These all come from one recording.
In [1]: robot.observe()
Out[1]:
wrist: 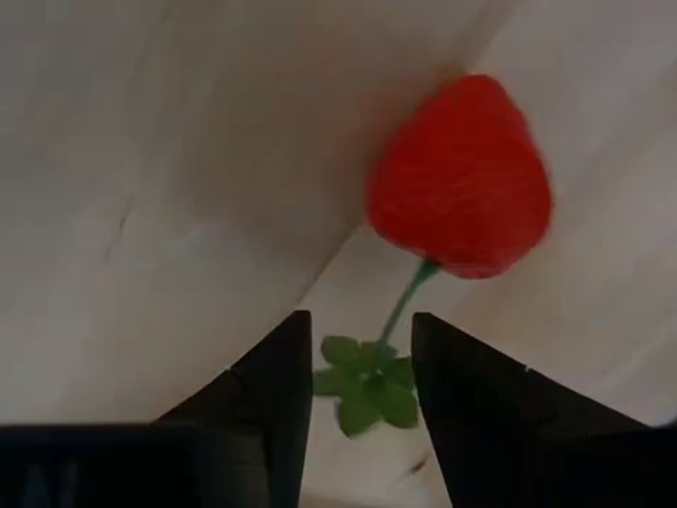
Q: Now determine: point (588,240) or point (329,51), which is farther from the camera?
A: point (588,240)
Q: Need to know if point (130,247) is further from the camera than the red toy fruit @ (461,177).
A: yes
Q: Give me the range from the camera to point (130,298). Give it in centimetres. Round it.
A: 11 centimetres
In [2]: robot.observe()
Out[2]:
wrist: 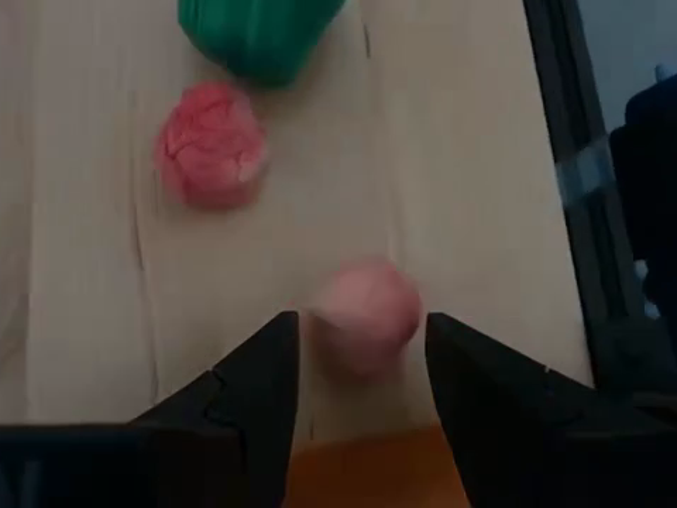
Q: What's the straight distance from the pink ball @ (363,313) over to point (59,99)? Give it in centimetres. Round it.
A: 10 centimetres
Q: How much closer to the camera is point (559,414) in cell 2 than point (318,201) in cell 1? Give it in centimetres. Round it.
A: 5 centimetres
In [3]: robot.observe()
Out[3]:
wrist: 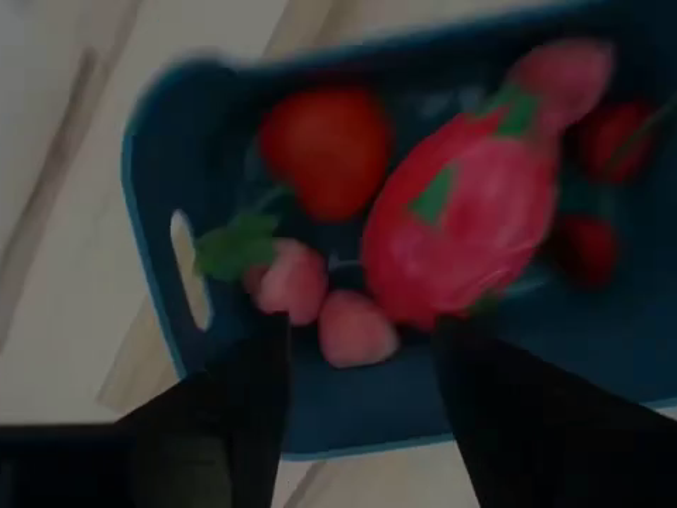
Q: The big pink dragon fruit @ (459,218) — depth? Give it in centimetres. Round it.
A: 12 centimetres
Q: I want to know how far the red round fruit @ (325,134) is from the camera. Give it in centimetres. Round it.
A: 12 centimetres
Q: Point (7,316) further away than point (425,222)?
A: yes
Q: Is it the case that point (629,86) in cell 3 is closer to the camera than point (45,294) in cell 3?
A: yes
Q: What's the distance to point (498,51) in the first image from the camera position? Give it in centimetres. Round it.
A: 10 centimetres
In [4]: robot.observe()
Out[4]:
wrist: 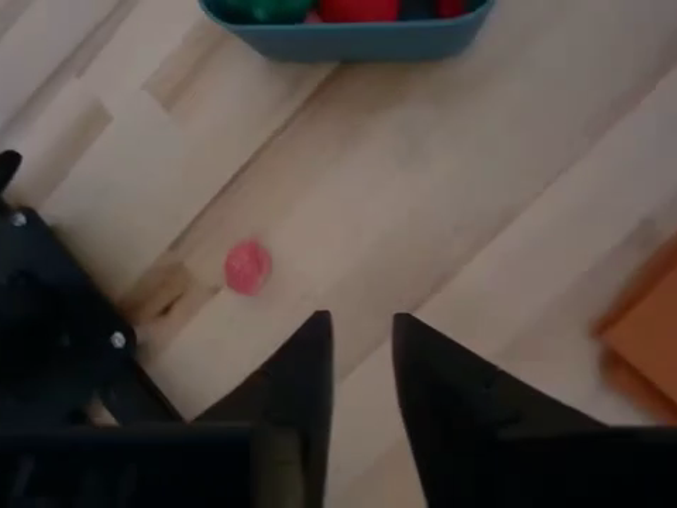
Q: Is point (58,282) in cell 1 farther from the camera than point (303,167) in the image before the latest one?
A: no
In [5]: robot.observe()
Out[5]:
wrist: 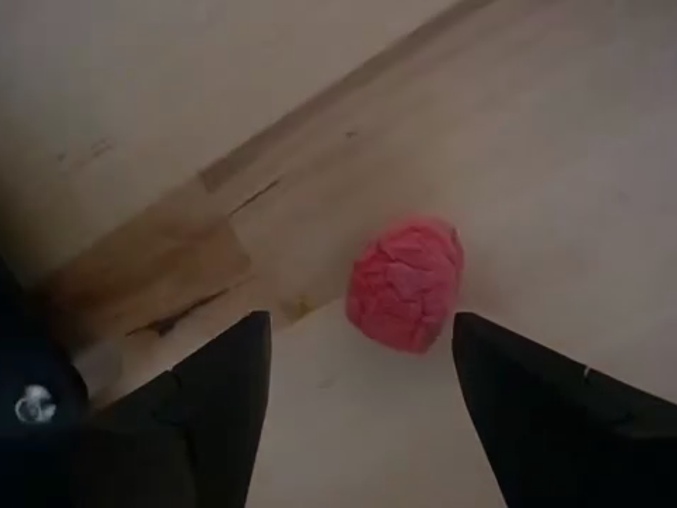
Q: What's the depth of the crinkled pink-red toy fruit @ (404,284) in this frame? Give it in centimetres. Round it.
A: 11 centimetres
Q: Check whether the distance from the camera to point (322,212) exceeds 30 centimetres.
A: no
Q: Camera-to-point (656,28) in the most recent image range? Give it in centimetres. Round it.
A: 11 centimetres
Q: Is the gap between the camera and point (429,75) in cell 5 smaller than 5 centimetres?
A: no
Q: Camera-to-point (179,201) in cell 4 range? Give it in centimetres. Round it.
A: 30 centimetres
